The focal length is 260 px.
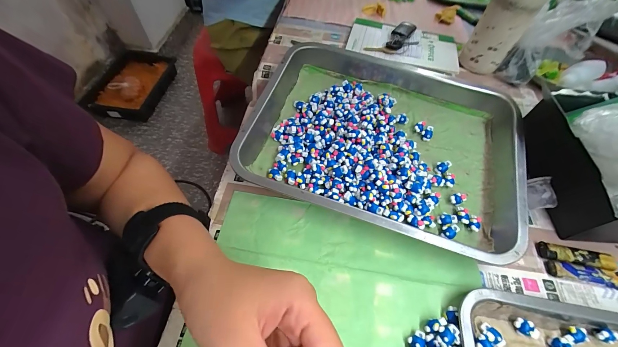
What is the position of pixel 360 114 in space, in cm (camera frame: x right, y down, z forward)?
(7.3, -8.5, 37.6)

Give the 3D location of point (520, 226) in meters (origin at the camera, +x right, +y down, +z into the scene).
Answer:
(0.231, 0.058, 0.288)

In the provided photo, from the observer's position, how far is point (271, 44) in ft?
1.699

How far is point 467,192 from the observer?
355mm

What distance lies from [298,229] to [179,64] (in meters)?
2.168

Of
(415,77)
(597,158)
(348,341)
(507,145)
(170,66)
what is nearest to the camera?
(348,341)

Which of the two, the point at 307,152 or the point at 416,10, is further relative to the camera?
the point at 416,10

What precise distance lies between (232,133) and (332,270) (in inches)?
45.15

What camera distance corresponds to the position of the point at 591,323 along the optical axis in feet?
0.889

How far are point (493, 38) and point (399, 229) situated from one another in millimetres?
363

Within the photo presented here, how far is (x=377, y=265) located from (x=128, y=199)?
267 mm

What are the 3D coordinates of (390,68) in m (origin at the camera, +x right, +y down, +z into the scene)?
(0.131, -0.170, 0.425)

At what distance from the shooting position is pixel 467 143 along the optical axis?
391mm

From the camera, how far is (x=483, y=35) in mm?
425

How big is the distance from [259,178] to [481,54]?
0.428m

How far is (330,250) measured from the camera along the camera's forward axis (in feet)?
0.995

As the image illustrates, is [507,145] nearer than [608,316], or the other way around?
[608,316]

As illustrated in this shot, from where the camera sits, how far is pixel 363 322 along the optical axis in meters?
0.266

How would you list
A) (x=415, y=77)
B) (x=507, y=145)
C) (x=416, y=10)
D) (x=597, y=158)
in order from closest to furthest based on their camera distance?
1. (x=597, y=158)
2. (x=507, y=145)
3. (x=415, y=77)
4. (x=416, y=10)

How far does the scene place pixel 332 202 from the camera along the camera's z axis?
0.956 ft

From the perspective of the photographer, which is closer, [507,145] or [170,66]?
[507,145]

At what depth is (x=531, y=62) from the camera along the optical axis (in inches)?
16.43

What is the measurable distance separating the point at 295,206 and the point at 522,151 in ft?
0.984
